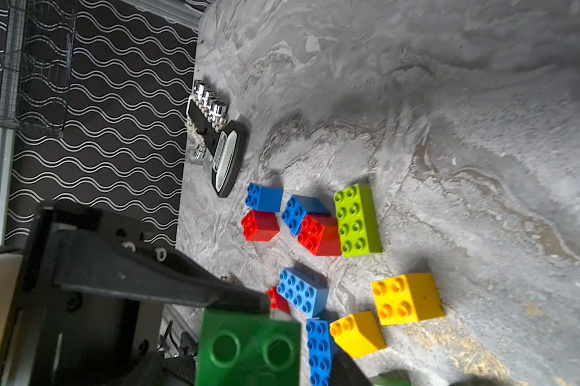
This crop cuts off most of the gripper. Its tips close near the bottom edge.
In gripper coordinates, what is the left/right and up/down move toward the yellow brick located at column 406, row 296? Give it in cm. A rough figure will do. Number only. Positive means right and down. 12, 7
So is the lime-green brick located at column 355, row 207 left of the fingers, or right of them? right
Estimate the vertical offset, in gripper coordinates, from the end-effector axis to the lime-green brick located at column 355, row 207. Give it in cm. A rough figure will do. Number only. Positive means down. 5
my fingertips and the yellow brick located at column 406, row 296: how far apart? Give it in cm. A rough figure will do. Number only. 18
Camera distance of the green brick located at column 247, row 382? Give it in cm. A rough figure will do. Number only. 9
